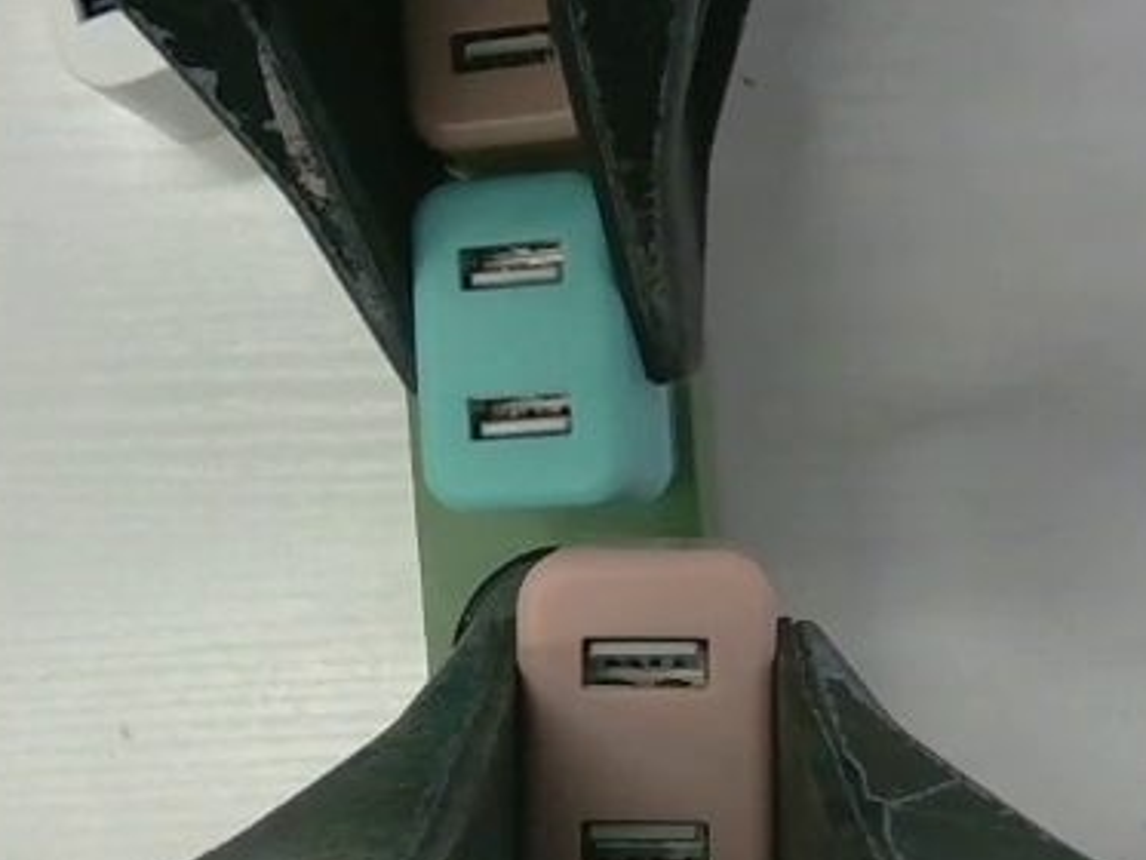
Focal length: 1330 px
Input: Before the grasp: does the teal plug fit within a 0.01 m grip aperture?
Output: No
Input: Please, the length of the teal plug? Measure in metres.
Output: It measures roughly 0.04 m.
